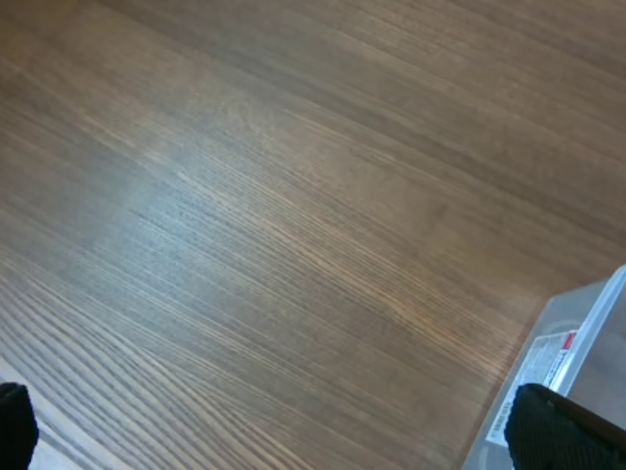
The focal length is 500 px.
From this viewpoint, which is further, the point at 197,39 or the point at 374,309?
the point at 197,39

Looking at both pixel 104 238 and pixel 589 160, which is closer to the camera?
pixel 104 238

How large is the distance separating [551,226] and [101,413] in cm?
37.5

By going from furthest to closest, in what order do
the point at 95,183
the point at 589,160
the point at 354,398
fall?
the point at 589,160 → the point at 95,183 → the point at 354,398

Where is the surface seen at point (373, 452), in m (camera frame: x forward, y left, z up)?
(0.365, -0.043, -0.156)

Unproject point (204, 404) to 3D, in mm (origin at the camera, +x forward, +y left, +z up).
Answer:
(365, 80, -124)

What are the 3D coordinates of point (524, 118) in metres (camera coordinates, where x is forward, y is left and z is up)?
(0.432, -0.176, 0.098)

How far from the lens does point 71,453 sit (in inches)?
13.86

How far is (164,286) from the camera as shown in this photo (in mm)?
382

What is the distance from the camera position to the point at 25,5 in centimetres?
43.0

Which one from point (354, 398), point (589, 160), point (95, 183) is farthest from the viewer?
point (589, 160)

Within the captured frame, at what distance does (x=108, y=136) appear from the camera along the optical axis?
407 millimetres

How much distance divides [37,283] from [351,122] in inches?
11.16

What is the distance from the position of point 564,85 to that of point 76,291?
0.438m

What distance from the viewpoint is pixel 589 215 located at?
41.6 cm

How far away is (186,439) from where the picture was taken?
35.9cm

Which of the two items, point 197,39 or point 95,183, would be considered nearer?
point 95,183

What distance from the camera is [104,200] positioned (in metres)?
0.394

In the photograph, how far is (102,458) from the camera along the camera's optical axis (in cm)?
35.3

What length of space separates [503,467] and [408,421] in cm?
7.3

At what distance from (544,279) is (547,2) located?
0.251 m

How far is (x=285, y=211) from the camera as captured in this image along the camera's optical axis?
401 millimetres

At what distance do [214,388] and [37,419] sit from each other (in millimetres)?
132
